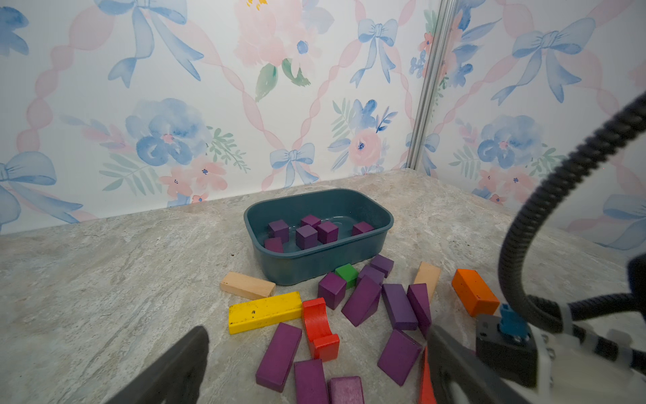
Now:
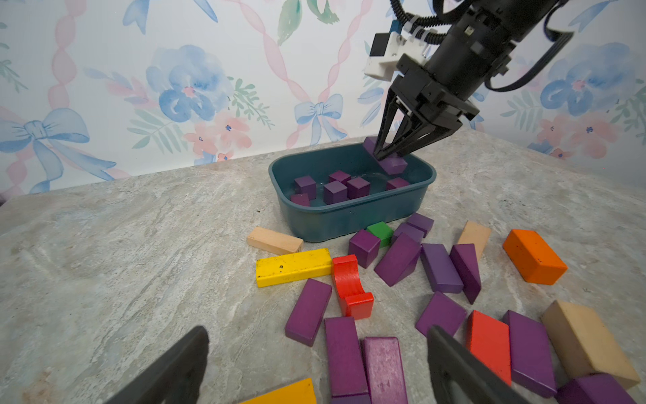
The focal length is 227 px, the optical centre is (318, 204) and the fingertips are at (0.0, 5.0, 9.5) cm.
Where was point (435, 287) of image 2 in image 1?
[394, 325]
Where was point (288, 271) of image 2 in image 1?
[260, 316]
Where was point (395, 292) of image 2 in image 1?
[359, 332]
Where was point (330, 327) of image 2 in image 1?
[300, 371]
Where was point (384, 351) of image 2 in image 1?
[348, 391]
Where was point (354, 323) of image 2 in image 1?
[322, 365]
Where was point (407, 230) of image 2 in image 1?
[369, 272]
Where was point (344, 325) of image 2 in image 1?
[312, 368]
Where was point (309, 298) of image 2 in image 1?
[280, 342]
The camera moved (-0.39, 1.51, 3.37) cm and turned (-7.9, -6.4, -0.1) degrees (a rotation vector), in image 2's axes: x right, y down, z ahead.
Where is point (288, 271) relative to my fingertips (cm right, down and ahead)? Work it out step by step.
Same point in image 1: (260, 316)
Lens distortion: small
Corrected for the turn = (260, 316) rotated by (7.9, 6.4, 0.1) degrees = (289, 277)
Parallax in y = 277 - 271 = 6 px, too small to triangulate
Depth by eye: about 26.1 cm
Right of the camera: about -3.4 cm
Down from the camera: about 7.2 cm
Offset = (right, down, depth) - fingertips = (-3.4, 7.2, 26.1) - (0.0, 5.0, 9.5) = (-3.4, 2.2, 16.6) cm
Is that point where the fingertips would close? no
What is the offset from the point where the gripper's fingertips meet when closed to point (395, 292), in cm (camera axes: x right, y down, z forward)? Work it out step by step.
Same point in image 1: (359, 332)
Lens distortion: small, but non-square pixels can throw off triangulation
Depth by eye: about 25.5 cm
Right of the camera: about 8.6 cm
Down from the camera: about 9.2 cm
Offset = (right, down, depth) - fingertips = (8.6, 9.2, 25.5) - (0.0, 5.0, 9.5) = (8.6, 4.2, 16.0) cm
Is that point where the fingertips would close? no
